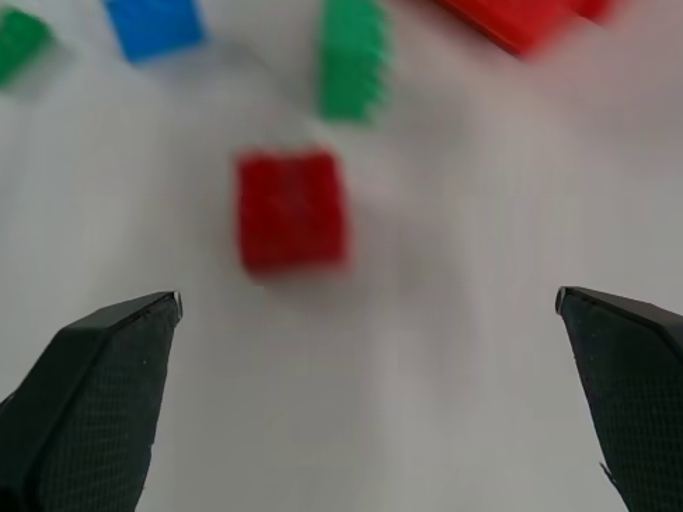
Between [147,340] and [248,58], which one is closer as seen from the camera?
[147,340]

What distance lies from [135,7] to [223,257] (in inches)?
4.12

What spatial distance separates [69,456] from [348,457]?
0.334 feet

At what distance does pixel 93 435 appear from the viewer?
67mm

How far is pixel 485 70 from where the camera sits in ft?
0.754

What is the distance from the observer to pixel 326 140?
21.0cm

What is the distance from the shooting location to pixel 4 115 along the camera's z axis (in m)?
0.216

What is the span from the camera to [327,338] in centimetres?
17.0

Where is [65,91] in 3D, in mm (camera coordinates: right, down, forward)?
(-110, -66, 222)

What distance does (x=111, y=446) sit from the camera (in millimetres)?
72

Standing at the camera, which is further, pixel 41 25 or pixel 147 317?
pixel 41 25

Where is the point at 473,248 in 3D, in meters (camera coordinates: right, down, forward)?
(0.045, -0.002, 0.187)

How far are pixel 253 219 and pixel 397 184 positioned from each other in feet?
0.183

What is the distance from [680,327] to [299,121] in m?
0.165

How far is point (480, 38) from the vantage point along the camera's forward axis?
0.239 m

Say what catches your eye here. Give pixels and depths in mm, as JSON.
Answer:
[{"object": "red block", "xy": [292, 209], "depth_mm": 176}]

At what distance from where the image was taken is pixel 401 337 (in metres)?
0.171

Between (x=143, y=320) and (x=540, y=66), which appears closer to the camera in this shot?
(x=143, y=320)
